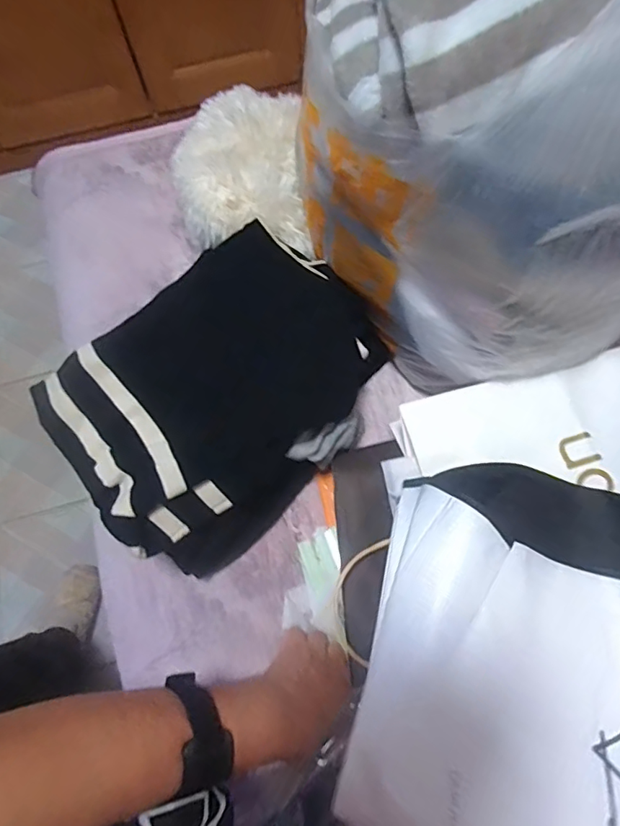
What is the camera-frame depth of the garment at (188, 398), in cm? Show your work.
Opposite edges: (93, 506), (362, 300)
Actual size across the view ≈ 32.3 cm
Apparent size = √((362 − 93)² + (506 − 300)²) = 339 px
Focal length ≈ 510 px
Distance from the camera = focal length × actual size / apparent size = 510 × 32.3 / 339 = 48.6 cm
